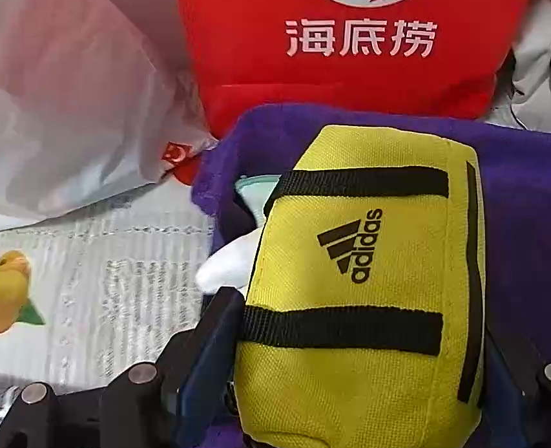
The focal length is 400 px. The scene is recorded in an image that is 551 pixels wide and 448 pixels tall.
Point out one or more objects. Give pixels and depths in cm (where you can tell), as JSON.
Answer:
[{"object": "white plastic bag", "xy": [0, 54]}, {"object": "purple towel", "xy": [544, 177], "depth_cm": 25.6}]

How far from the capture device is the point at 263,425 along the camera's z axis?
9.3 cm

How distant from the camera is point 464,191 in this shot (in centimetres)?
10.7

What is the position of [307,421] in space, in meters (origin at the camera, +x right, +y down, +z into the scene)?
(0.006, 0.049, 0.089)

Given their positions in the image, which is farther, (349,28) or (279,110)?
(279,110)

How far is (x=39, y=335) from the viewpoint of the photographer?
0.225 meters

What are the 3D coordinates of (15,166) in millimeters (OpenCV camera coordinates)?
(-154, -29, 193)

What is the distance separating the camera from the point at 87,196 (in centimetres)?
24.7

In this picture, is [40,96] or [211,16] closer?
[40,96]

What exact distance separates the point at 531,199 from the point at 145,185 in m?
0.289

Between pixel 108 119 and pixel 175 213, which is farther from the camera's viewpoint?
pixel 175 213

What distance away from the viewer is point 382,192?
4.45 inches

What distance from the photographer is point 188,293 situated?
24.1cm

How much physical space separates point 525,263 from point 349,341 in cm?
19.9

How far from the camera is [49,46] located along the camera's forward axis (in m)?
0.168

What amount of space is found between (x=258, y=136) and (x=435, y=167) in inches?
6.62

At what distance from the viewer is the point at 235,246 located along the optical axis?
7.50 inches

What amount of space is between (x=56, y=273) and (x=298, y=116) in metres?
0.205
